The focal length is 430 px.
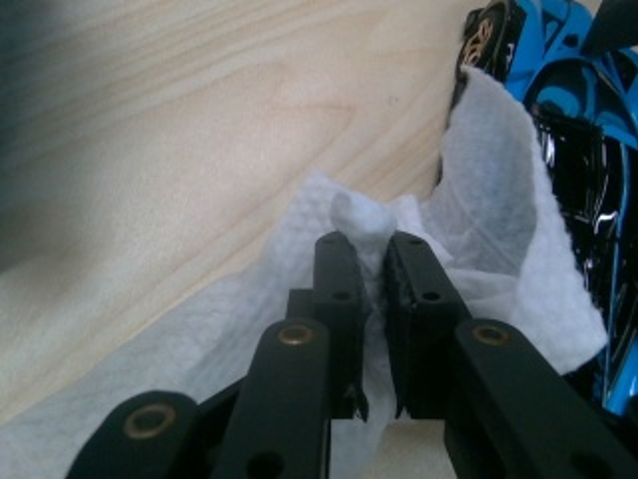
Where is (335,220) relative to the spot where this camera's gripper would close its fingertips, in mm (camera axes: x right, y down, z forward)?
(-8, -12, -14)

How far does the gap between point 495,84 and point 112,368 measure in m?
0.107

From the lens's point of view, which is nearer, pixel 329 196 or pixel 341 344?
pixel 341 344

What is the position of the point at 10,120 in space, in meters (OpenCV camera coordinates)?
(-0.074, -0.028, 0.104)

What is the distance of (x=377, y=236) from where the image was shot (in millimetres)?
96

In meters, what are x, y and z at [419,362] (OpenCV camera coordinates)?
(0.017, 0.021, 0.073)

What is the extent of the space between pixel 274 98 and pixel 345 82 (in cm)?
2.3

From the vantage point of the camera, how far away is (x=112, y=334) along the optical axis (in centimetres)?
9.9

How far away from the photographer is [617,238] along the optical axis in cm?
10.2

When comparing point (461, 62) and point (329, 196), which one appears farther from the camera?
point (461, 62)

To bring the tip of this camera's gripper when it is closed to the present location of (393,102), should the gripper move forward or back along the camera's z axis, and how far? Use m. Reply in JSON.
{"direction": "forward", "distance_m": 0.021}

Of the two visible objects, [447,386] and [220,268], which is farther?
[220,268]

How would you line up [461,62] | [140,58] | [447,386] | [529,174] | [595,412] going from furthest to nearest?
1. [461,62]
2. [140,58]
3. [529,174]
4. [447,386]
5. [595,412]

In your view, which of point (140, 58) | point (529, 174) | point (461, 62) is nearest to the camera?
point (529, 174)

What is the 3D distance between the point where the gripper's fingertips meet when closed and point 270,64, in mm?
65

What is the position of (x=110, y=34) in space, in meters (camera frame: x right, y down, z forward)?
(-0.055, -0.054, 0.114)

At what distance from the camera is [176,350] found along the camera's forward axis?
0.088 meters

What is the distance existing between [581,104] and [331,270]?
0.093 metres

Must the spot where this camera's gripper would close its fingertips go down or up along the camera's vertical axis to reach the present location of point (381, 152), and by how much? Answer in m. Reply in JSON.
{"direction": "up", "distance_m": 0.033}

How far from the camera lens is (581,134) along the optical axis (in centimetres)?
10.8

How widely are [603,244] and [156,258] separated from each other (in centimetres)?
10.4

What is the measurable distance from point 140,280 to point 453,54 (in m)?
0.121

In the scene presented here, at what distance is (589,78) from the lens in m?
0.126

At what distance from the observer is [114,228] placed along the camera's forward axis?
10.5cm

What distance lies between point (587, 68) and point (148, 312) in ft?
0.461

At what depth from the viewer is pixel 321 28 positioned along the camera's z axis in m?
0.132

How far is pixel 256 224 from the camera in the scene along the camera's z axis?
0.371 ft
